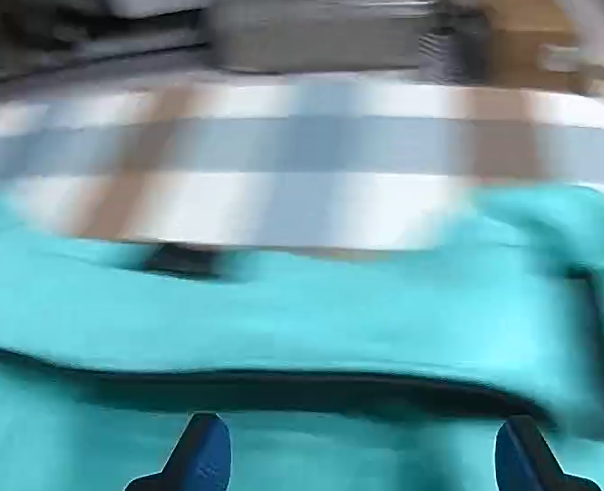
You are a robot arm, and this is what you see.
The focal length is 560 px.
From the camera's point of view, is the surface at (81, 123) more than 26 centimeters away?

Yes.

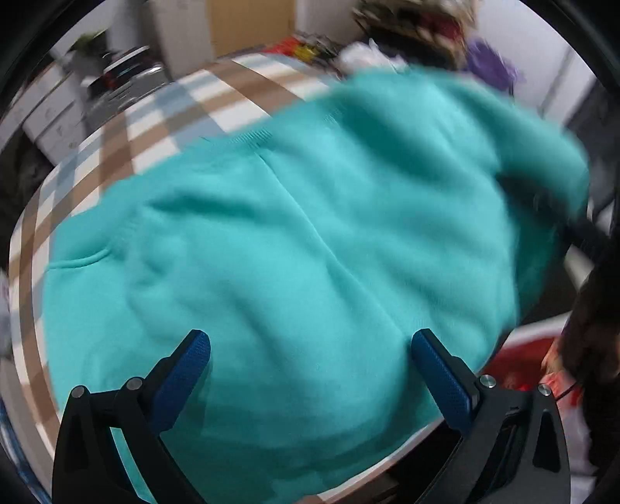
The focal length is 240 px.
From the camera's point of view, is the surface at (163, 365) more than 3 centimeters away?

Yes.

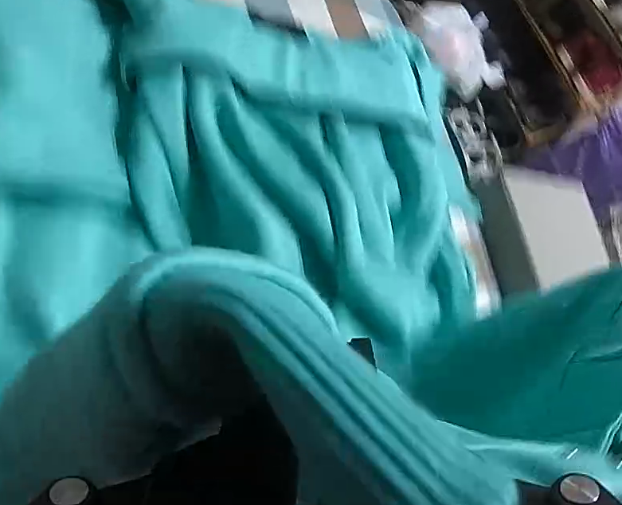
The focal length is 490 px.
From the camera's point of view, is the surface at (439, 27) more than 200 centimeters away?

No.

